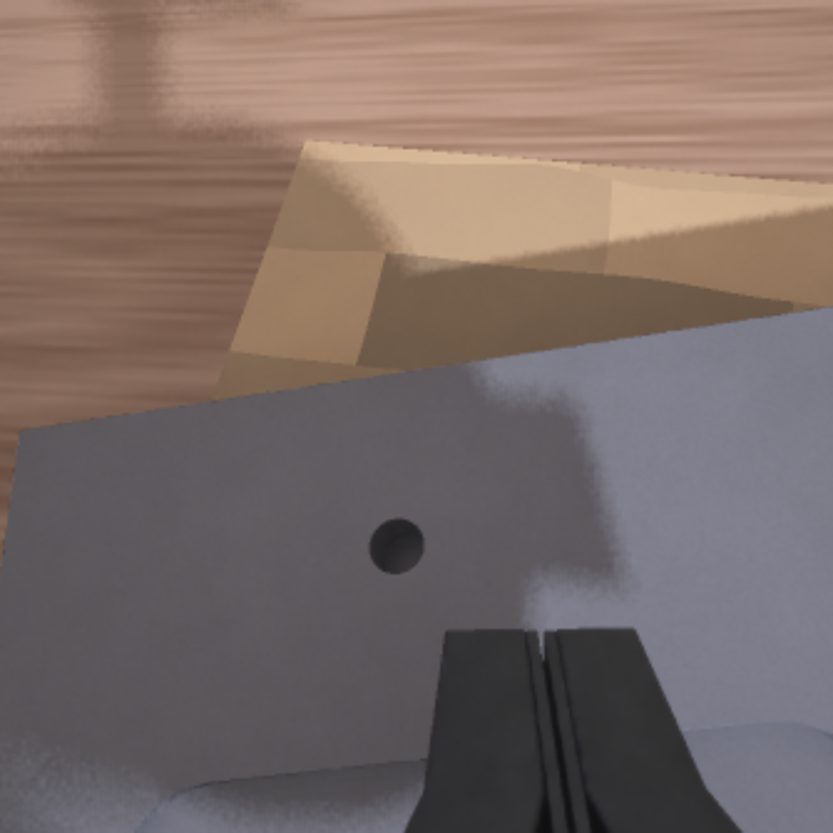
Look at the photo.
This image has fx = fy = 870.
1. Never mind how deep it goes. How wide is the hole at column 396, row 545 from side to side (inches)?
0.4
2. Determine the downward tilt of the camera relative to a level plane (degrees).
65
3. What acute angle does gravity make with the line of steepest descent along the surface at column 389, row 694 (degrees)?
90
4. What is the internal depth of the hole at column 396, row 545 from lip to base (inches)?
0.4
